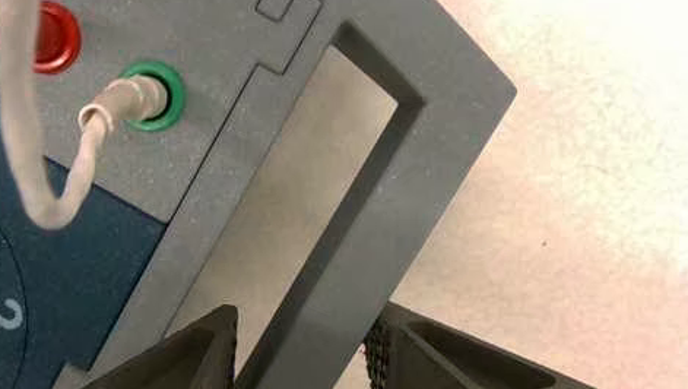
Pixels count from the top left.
**Question:** Work out how far the point at (x=441, y=53) is from the camera's viewpoint. Answer in centimetres. Tell me briefly.
**Answer:** Close to 12.2 centimeters.

**Question:** Estimate the camera's range to the point at (x=60, y=126). Answer in centimetres. Tell me briefly.
**Answer:** 11.7 centimeters from the camera.

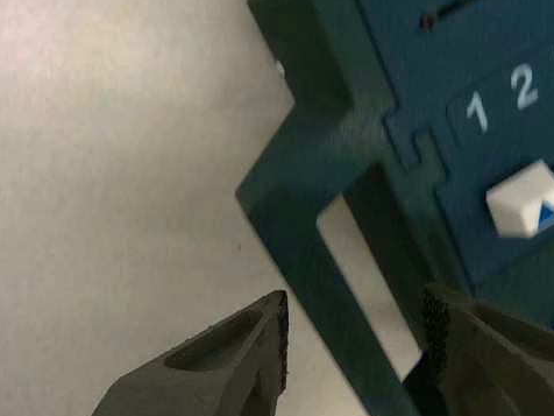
**Question:** Work out how far the box at (x=367, y=92) is from the camera's viewpoint. Answer in centimetres. Tell me briefly.
**Answer:** Close to 12.3 centimeters.

**Question:** Estimate the camera's range to the point at (x=197, y=76). Answer in centimetres. Tell me briefly.
**Answer:** 19.6 centimeters from the camera.

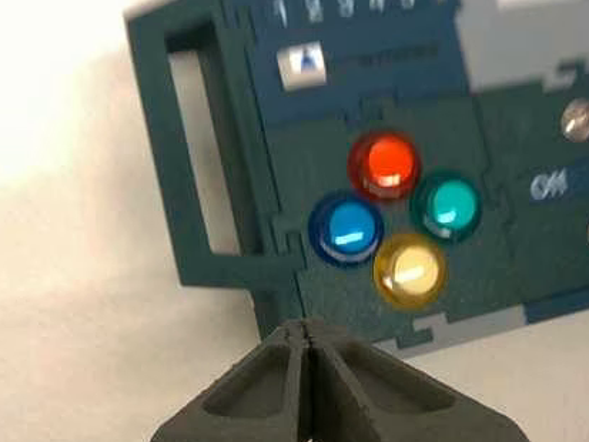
**Question:** Work out how far the point at (x=163, y=154) is from the camera's viewpoint. Answer in centimetres. Tell me briefly.
**Answer:** Close to 26.2 centimeters.

**Question:** Estimate the camera's range to the teal button at (x=447, y=206). Answer in centimetres. Tell me briefly.
**Answer:** 27.2 centimeters from the camera.

